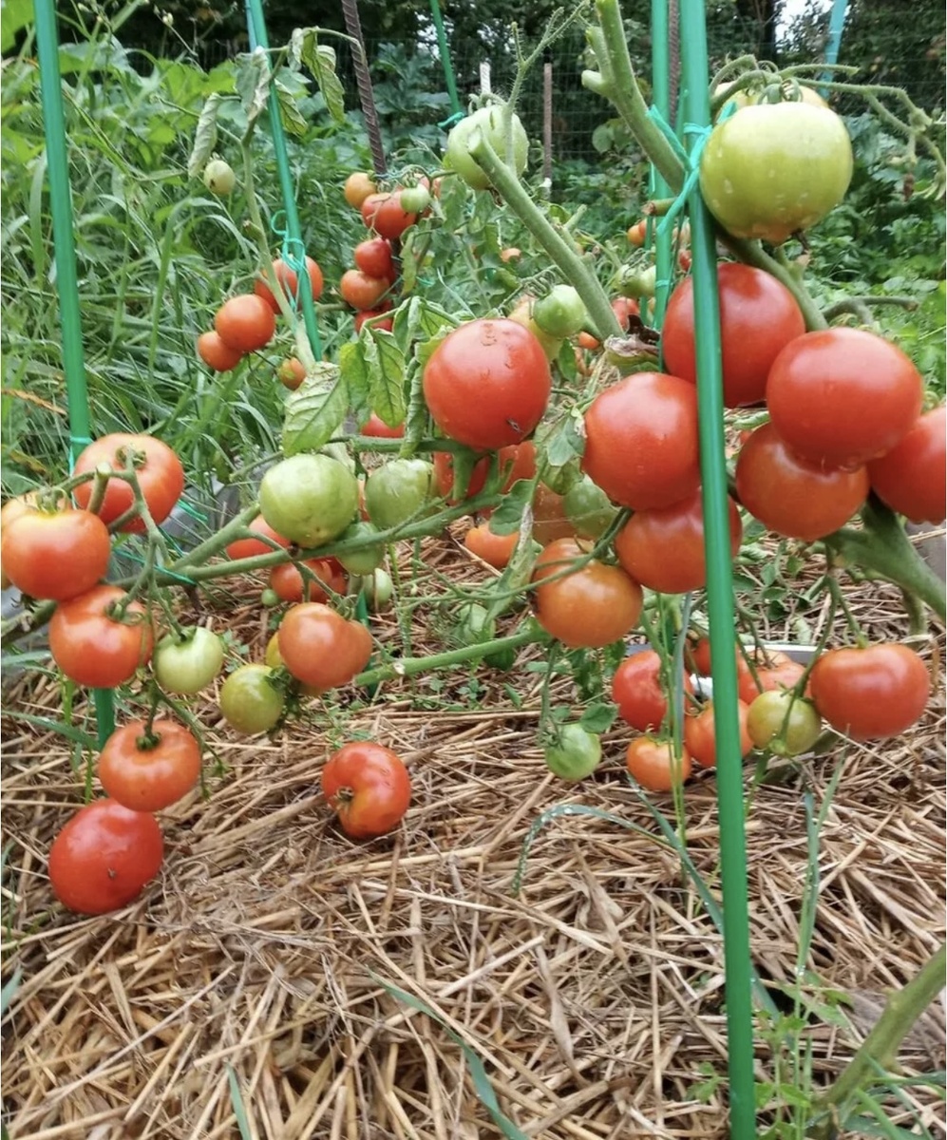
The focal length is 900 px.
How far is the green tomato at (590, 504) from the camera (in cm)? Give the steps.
Edge pixels: (566, 490), (607, 530)
Physical size ≈ 4.7 cm
Size in the image = √((607 - 566)² + (530 - 490)²) = 57 px
Depth = focal length · physical size / size in the image = 900 · 4.7 / 57 = 74.2 cm
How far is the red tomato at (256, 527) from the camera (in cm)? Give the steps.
Edge pixels: (266, 522), (229, 559)
Physical size ≈ 6.2 cm
Size in the image = √((266 - 229)² + (559 - 522)²) = 52 px
Depth = focal length · physical size / size in the image = 900 · 6.2 / 52 = 107.3 cm
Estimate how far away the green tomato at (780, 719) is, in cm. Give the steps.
Edge pixels: (746, 725), (821, 725)
Physical size ≈ 7.1 cm
Size in the image = 821 - 746 = 75 px
Depth = focal length · physical size / size in the image = 900 · 7.1 / 75 = 85.2 cm
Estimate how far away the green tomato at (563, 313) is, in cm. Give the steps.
Edge pixels: (539, 329), (579, 295)
Physical size ≈ 4.7 cm
Size in the image = √((579 - 539)² + (329 - 295)²) = 52 px
Depth = focal length · physical size / size in the image = 900 · 4.7 / 52 = 81.3 cm
